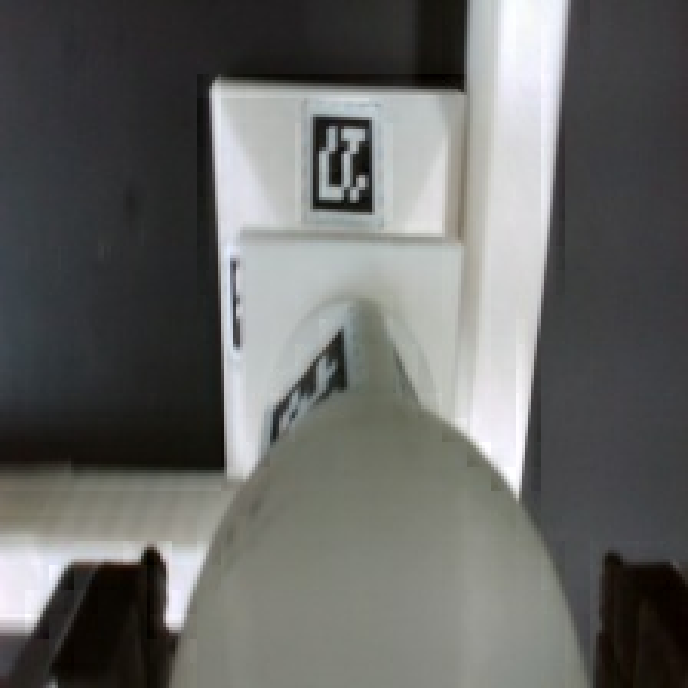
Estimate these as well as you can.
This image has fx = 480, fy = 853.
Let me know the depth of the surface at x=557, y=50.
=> 14.2 cm from the camera.
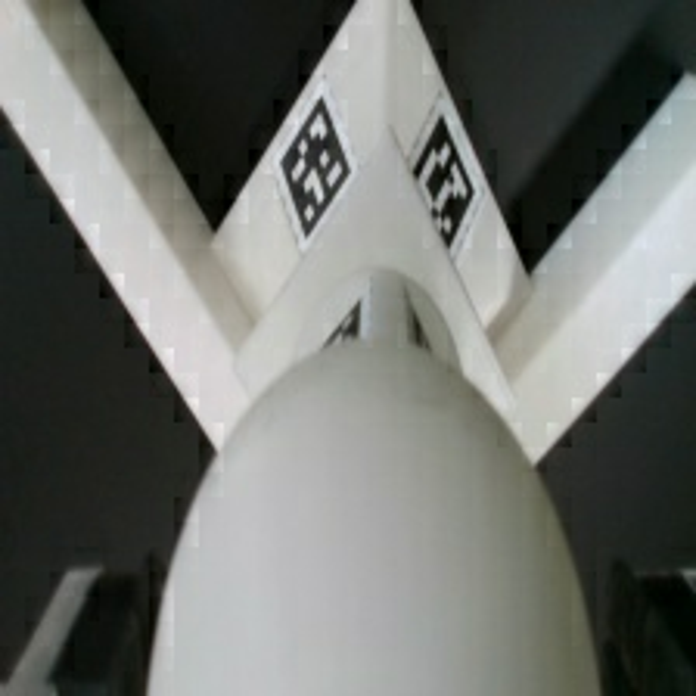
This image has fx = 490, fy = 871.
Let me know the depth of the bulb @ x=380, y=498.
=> 5.6 cm from the camera.
